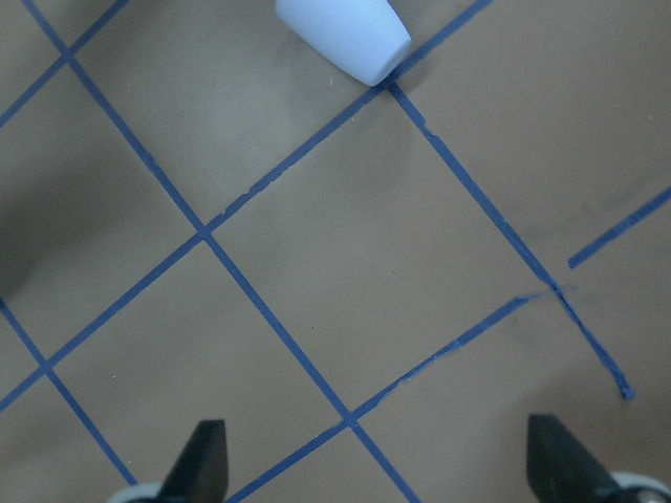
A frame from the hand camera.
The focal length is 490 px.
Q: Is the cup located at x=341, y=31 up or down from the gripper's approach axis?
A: up
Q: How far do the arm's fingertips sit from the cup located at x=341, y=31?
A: 343 millimetres
